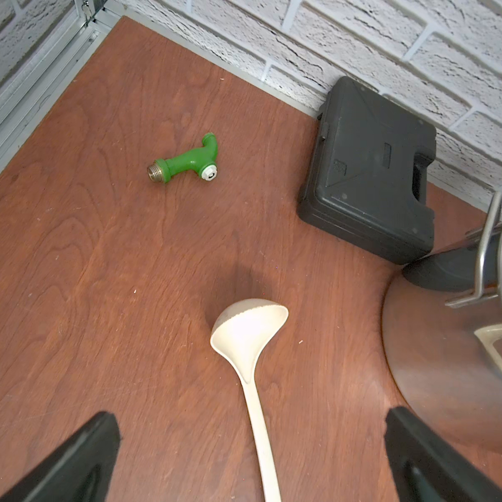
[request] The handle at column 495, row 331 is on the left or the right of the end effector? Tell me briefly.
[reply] In this image, the handle at column 495, row 331 sits on the gripper's right.
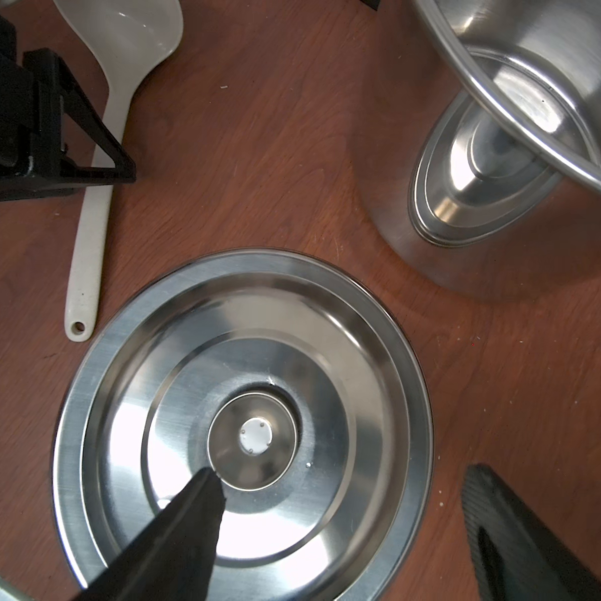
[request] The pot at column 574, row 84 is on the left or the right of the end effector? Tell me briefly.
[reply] In this image, the pot at column 574, row 84 sits on the gripper's right.
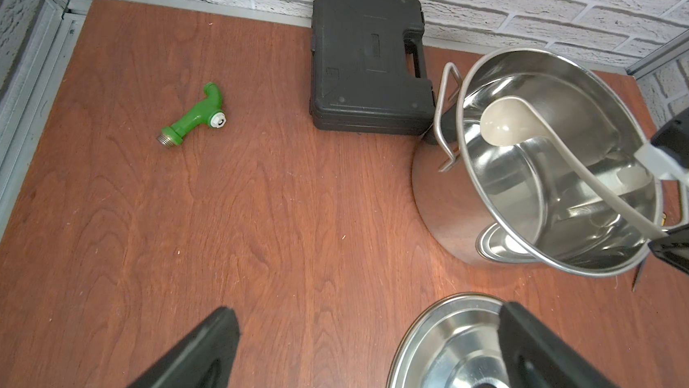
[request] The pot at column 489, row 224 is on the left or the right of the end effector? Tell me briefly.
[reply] In this image, the pot at column 489, row 224 sits on the gripper's right.
